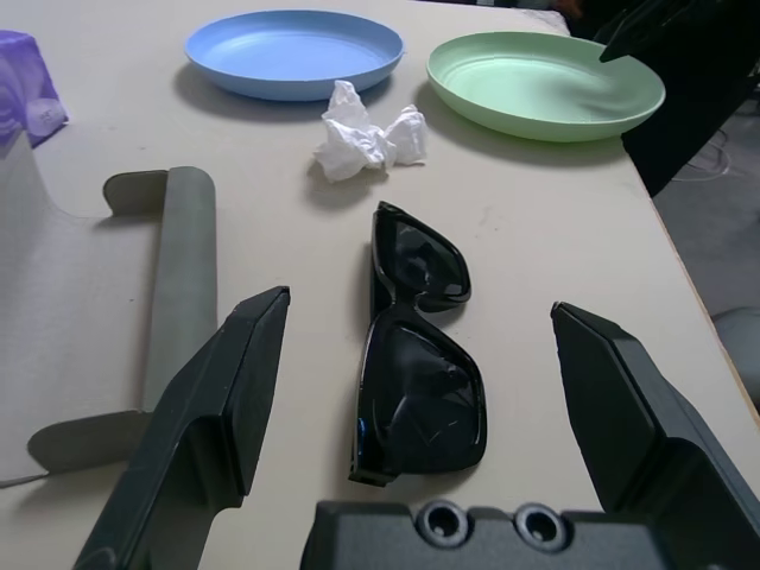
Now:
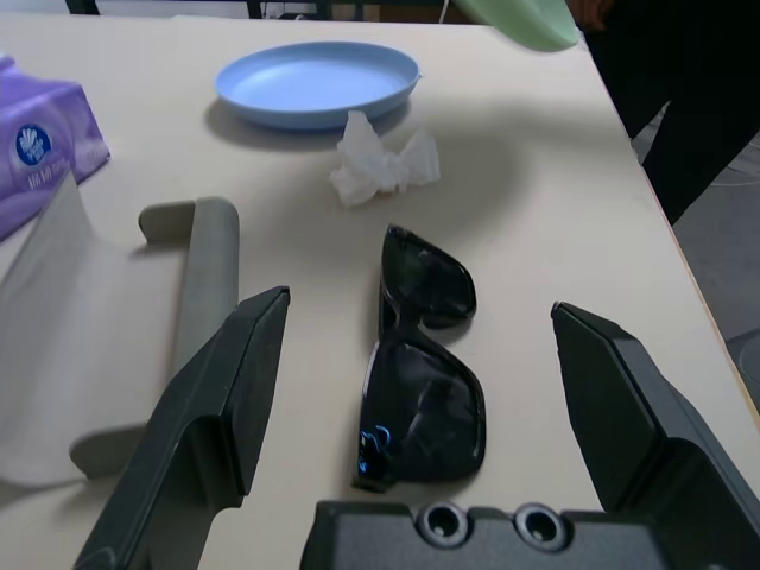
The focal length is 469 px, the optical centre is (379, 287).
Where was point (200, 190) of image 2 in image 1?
[171, 160]
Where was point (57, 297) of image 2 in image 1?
[10, 272]
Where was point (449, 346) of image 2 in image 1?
[445, 329]
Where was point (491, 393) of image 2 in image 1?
[489, 380]
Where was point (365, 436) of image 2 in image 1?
[363, 426]
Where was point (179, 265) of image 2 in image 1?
[151, 240]
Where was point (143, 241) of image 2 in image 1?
[108, 213]
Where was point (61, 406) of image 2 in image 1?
[16, 394]
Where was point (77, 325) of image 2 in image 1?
[34, 304]
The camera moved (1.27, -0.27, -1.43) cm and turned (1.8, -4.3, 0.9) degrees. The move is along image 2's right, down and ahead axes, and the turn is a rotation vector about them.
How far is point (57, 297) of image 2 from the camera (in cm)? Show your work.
In image 1: (10, 272)
Lens distortion: small
Corrected for the turn = (10, 272) rotated by (-1.8, 4.3, -0.9) degrees = (64, 292)
Disparity in x = 64 - 57 = 7 px, too small to triangulate
Depth by eye ~ 22.7 cm
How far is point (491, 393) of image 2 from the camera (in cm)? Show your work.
In image 1: (489, 380)
Lens distortion: small
Corrected for the turn = (489, 380) rotated by (-1.8, 4.3, -0.9) degrees = (529, 395)
Disparity in x = 529 - 491 = 38 px
Pixels from centre = 529 - 379 = 150 px
Depth = (focal length * move right - pixels from centre * move ahead) / disparity = (469 * 1.27 - 150 * (-1.43)) / 38 = (595.63 - (-214.5)) / 38 = 810.13 / 38 = 21.3 cm
